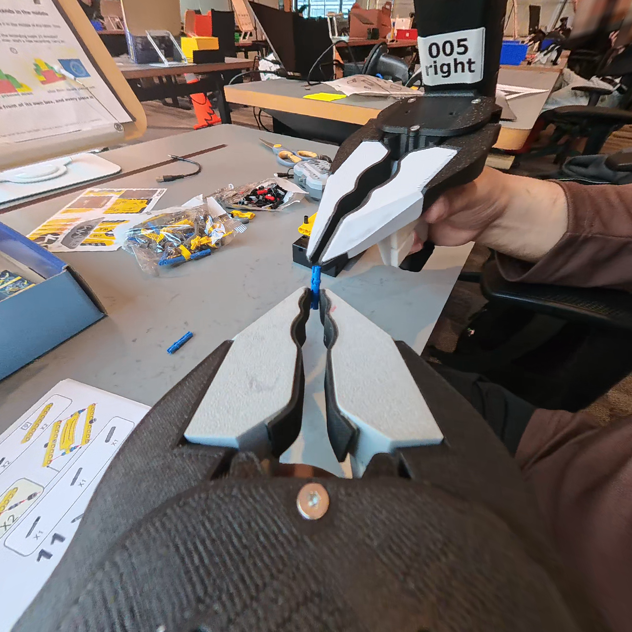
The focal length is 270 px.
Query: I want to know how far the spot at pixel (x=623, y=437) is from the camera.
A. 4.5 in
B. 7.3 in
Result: B. 7.3 in
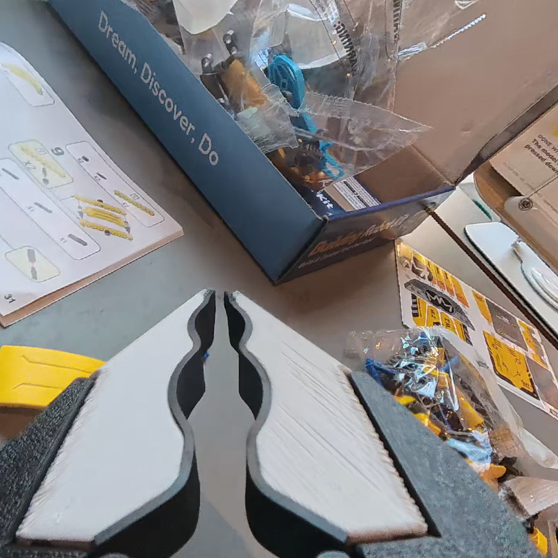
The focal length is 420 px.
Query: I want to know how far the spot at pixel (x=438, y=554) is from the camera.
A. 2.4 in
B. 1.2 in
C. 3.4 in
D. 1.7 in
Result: A. 2.4 in
